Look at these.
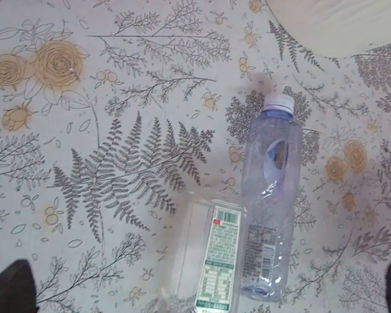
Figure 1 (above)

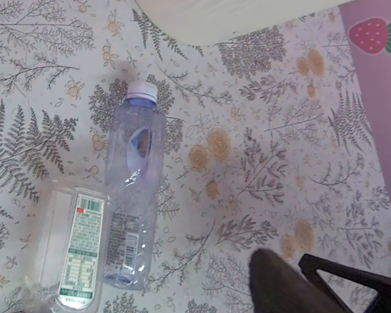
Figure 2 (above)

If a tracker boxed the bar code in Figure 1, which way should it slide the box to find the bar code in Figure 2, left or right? Left
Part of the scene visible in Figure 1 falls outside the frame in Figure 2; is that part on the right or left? Left
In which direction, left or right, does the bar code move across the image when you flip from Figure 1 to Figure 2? Left
